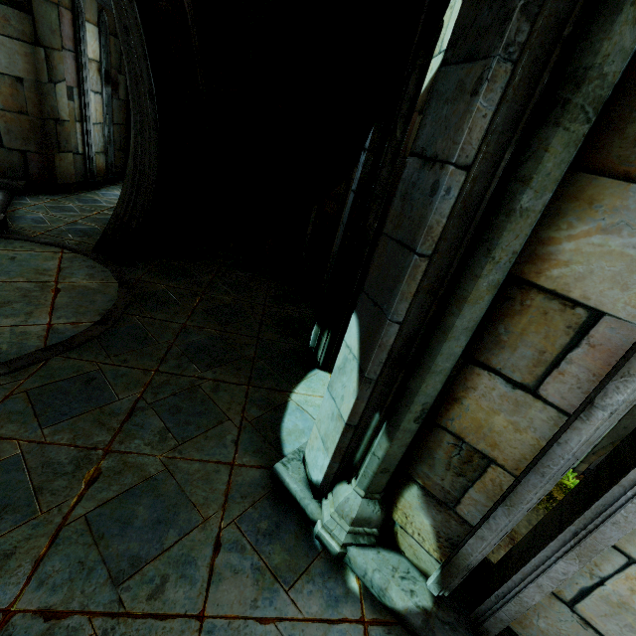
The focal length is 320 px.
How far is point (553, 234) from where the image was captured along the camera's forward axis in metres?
1.28

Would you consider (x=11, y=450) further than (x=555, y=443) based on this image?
Yes

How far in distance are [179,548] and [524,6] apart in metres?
3.07

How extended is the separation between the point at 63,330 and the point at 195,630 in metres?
3.09

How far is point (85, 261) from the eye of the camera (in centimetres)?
478

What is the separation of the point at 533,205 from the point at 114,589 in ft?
9.17

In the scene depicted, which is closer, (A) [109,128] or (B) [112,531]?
(B) [112,531]

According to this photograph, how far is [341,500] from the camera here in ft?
6.96

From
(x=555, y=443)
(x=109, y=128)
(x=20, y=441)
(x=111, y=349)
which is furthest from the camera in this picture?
(x=109, y=128)

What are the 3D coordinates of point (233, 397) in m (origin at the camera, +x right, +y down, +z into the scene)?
(-0.85, 0.79, 3.19)

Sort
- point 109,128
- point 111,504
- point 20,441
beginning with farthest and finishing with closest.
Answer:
1. point 109,128
2. point 20,441
3. point 111,504

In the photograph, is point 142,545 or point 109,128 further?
point 109,128

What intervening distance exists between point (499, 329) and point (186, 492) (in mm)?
2306

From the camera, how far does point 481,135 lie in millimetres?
1232

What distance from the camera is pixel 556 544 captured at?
1.52m

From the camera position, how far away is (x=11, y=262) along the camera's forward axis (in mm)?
4250

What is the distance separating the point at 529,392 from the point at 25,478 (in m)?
3.07

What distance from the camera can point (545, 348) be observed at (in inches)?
54.4

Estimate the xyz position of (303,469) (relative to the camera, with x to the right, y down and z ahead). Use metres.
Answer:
(-0.11, 1.20, 2.53)

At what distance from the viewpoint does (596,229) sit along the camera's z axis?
1.19 metres

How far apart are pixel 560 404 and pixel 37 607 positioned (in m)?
2.73

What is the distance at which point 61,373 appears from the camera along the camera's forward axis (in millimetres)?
2914

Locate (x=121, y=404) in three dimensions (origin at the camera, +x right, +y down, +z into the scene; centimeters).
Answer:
(-172, 76, 279)
